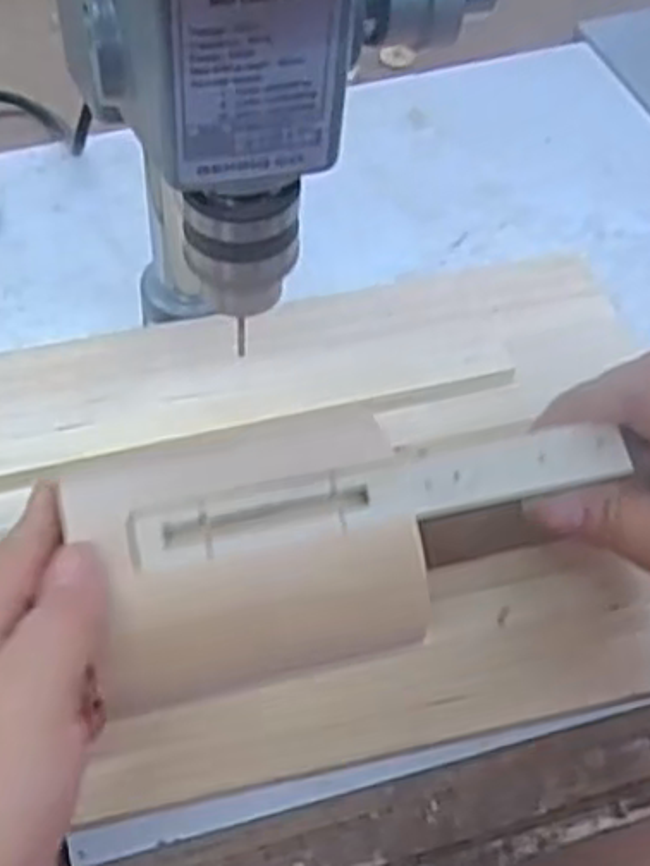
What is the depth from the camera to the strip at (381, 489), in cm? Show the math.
Edges: (134, 565), (634, 471)
True size across the line of sight: about 15.0 cm
Size in the image = sqrt((634 - 134)^2 + (565 - 471)^2) = 509 px
Focal length: about 1070 px
Depth = focal length * true size / size in the image = 1070 * 15.0 / 509 = 31.5 cm
